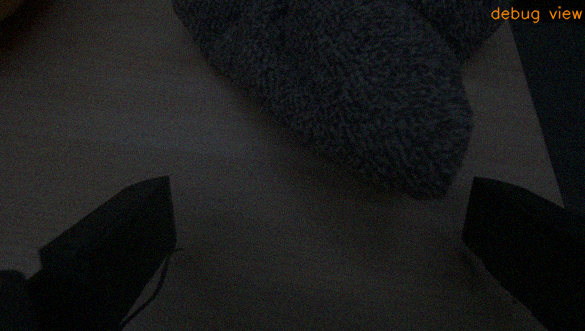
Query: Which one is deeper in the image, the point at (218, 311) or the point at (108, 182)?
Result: The point at (108, 182).
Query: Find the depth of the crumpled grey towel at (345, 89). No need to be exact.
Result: The crumpled grey towel at (345, 89) sits about 8 cm away.
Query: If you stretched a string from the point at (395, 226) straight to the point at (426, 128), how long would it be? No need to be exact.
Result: They're about 4 cm apart.
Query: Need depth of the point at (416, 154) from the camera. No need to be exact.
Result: 7 cm, roughly.
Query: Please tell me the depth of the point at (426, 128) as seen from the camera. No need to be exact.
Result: Roughly 7 cm.
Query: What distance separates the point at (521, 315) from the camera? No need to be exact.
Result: That's 9 cm.
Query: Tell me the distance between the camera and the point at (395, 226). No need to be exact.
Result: Approximately 10 cm.
